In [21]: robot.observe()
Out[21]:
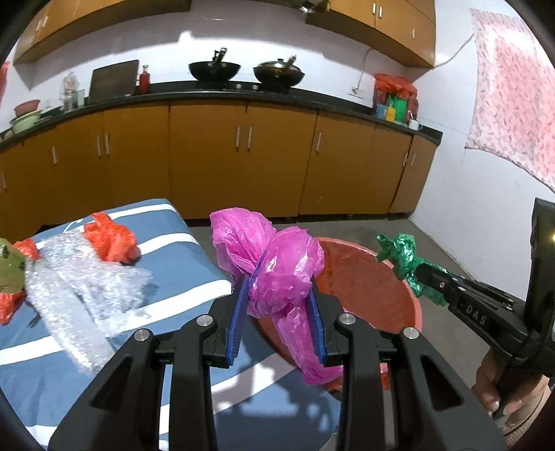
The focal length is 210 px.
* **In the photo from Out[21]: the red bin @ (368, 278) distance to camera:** 40.0 centimetres
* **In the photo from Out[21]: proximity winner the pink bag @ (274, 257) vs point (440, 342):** the pink bag @ (274, 257)
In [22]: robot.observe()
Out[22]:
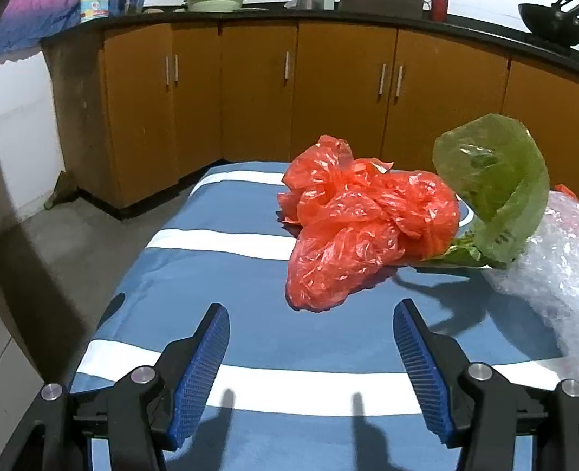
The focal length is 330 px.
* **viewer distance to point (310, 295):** 22.0 centimetres
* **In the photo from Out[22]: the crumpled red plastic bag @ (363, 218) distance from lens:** 23.5 centimetres
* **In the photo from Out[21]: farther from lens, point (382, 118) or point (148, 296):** point (382, 118)
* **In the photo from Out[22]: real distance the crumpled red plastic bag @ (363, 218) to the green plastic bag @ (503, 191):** 10.3 centimetres
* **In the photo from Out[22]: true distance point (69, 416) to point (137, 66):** 122.4 centimetres
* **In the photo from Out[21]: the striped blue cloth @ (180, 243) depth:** 33.6 centimetres
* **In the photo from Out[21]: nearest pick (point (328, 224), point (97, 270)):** point (97, 270)
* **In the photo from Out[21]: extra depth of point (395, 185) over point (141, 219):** 106.5 centimetres
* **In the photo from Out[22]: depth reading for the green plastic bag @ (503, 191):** 15.6 centimetres
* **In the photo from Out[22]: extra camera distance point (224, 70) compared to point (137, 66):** 33.3 centimetres
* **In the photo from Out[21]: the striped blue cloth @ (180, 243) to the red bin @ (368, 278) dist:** 36.3 centimetres
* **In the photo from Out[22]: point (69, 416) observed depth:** 6.0 centimetres
